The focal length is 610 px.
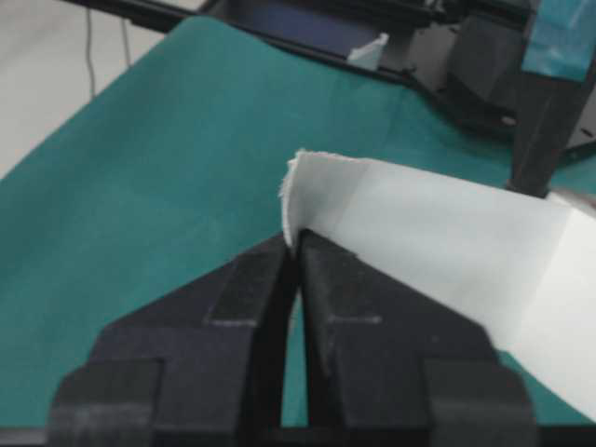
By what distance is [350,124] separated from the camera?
0.513 metres

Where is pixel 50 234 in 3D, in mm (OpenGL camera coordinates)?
(-150, -1, -374)

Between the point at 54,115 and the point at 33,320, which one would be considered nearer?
the point at 33,320

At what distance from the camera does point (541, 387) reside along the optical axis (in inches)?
13.77

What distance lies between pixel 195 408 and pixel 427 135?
1.584 ft

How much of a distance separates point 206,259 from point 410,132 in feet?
0.758

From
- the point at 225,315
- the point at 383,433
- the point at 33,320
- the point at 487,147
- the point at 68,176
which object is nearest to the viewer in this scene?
the point at 383,433

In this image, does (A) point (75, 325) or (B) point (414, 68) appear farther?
(B) point (414, 68)

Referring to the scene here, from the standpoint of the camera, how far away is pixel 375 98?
0.549m

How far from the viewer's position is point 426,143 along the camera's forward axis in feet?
1.677

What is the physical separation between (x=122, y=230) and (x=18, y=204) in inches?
2.71

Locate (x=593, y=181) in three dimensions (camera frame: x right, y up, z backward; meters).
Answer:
(0.254, 0.044, -0.513)

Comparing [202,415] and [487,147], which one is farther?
[487,147]

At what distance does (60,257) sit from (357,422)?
33.3 cm

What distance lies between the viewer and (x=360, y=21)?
668mm

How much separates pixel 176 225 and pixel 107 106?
0.463 ft

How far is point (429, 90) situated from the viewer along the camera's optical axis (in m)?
0.555

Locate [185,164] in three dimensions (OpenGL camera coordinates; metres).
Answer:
(-0.079, 0.050, -0.442)

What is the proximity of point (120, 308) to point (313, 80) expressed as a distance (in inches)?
11.84

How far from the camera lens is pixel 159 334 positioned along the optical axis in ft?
0.255

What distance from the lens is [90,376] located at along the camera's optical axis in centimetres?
6.9

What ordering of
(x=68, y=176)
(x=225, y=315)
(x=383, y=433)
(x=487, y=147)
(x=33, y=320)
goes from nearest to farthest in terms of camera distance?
(x=383, y=433)
(x=225, y=315)
(x=33, y=320)
(x=68, y=176)
(x=487, y=147)

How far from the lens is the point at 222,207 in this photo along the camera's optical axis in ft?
1.366
